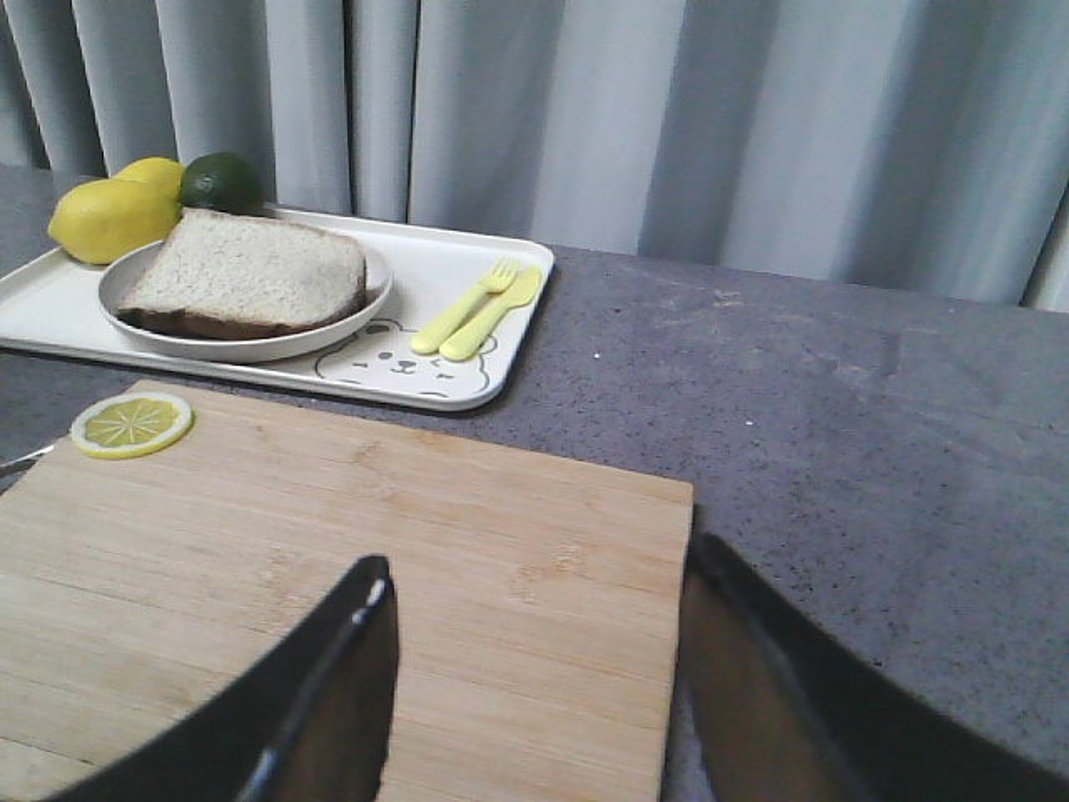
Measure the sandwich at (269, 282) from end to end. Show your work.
Actual size ≈ 13.7 cm
Opposite edges: (149, 266), (362, 296)
Size in pixels = sqrt((362 - 149)^2 + (296 - 266)^2) = 215 px
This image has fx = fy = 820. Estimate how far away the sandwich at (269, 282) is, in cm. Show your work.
Depth = focal length * actual size / size in pixels = 820 * 13.7 / 215 = 52.3 cm
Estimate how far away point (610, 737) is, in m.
0.302
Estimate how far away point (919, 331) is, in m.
0.641
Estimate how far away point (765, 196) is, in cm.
72.9
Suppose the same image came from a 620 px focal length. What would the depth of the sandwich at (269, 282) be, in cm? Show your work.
Depth = focal length * actual size / size in pixels = 620 * 13.7 / 215 = 39.5 cm
